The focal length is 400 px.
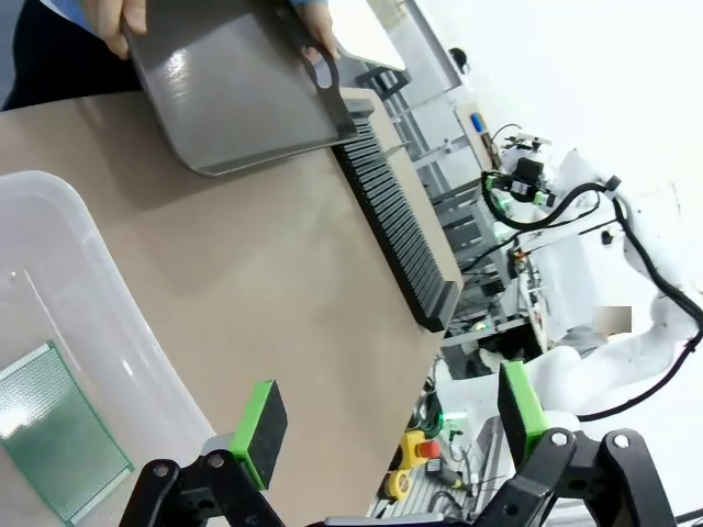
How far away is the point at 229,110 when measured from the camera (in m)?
0.418

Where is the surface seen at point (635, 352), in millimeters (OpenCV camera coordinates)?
(642, 189, 727)

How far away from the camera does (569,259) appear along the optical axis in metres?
2.319

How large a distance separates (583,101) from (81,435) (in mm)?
3888

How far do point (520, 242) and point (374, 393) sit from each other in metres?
2.357

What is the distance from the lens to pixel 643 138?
2.880m

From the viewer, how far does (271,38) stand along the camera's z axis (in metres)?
0.522

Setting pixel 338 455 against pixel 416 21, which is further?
pixel 416 21

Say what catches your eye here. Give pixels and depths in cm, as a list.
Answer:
- box (99, 296): 21.0 cm

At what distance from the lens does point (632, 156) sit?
299.3cm

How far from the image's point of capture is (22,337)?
0.216 meters

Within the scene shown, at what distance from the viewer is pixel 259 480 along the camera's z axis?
10.6 centimetres

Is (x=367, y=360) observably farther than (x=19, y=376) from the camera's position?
Yes

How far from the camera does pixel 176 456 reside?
0.242m

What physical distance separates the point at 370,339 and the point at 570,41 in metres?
3.507

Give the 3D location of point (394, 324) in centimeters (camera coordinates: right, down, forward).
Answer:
(7.6, 9.6, 69.0)

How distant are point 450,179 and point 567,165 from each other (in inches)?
103.88

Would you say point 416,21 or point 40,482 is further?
point 416,21
